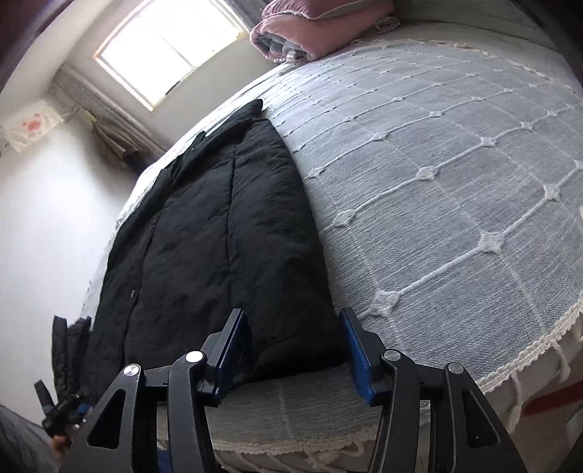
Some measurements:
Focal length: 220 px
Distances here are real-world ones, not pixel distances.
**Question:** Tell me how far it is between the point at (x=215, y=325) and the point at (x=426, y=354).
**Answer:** 13.6 centimetres

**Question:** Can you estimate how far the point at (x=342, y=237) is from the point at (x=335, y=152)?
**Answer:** 10.9 centimetres

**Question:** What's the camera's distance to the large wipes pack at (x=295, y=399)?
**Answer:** not in the image

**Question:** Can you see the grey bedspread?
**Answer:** yes

